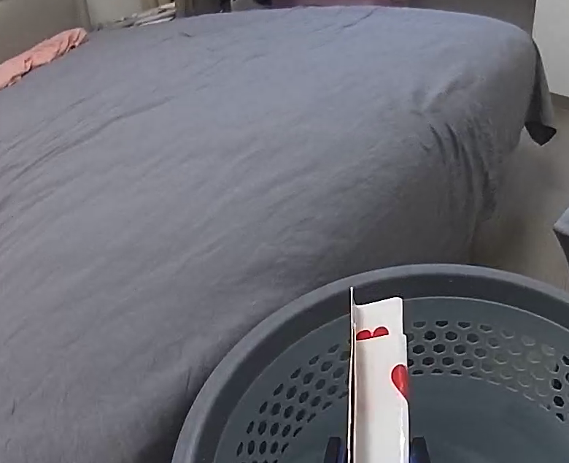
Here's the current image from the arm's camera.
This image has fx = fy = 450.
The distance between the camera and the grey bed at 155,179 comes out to 38.6 centimeters.
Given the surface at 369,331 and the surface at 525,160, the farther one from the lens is the surface at 525,160.
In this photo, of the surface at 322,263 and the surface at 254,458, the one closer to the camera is the surface at 254,458.
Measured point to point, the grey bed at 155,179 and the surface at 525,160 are 131.8 centimeters apart.
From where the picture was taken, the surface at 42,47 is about 166.8 centimeters away.
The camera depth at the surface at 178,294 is 27.0 centimeters.
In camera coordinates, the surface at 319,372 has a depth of 27.1 centimeters.
